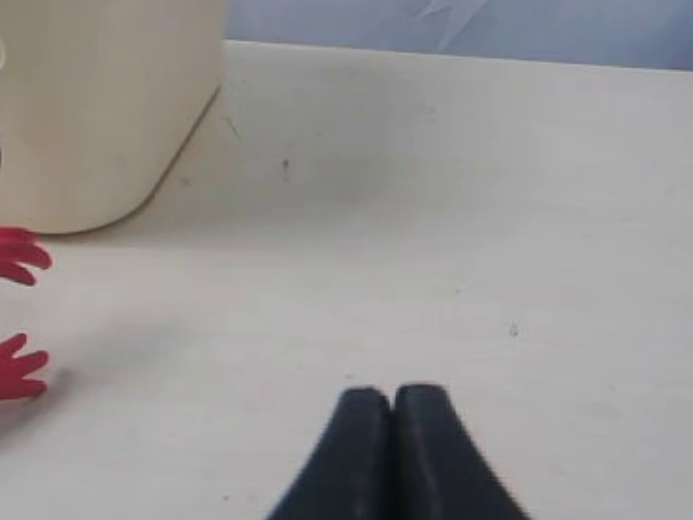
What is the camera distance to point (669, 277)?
1.517ft

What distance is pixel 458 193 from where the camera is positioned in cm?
52.6

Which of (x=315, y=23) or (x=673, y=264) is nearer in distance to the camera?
(x=673, y=264)

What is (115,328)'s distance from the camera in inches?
16.72

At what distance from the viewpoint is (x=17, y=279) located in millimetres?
391

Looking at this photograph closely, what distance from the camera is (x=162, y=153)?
52.5 cm

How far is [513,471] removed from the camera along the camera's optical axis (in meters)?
0.359

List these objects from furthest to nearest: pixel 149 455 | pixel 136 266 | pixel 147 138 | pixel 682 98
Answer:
1. pixel 682 98
2. pixel 147 138
3. pixel 136 266
4. pixel 149 455

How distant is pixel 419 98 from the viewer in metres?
0.625

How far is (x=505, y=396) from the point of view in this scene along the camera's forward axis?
0.392 meters

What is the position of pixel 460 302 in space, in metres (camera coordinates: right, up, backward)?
(0.055, -0.020, -0.444)

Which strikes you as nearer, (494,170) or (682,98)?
(494,170)

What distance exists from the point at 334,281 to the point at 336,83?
227 mm

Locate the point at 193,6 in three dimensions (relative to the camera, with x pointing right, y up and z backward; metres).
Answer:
(-0.086, 0.143, -0.521)

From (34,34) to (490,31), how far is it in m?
0.459

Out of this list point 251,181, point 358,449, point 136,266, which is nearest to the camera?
point 358,449

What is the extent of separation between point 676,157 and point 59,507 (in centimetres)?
40.9

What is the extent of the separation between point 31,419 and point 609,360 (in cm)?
24.4

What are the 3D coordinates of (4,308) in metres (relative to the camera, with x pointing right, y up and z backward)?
(-0.155, -0.021, -0.436)

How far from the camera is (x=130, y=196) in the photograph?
1.639ft

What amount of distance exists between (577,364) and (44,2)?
28.3cm

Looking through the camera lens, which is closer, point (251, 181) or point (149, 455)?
point (149, 455)

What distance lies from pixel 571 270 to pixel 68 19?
0.268 meters
